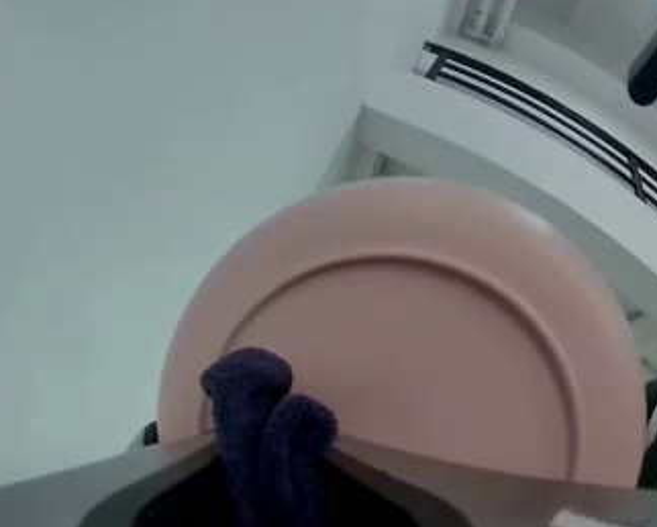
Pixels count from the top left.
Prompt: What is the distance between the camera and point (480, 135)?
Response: Approximately 1298 mm.

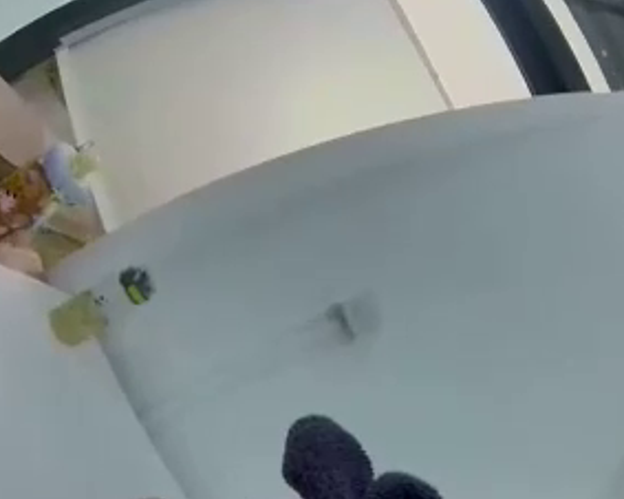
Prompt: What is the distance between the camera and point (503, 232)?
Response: Approximately 785 mm.

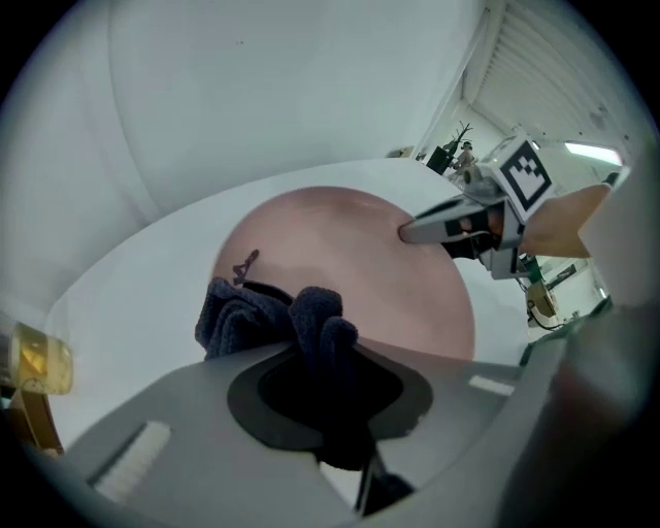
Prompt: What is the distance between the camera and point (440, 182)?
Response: Approximately 446 mm.

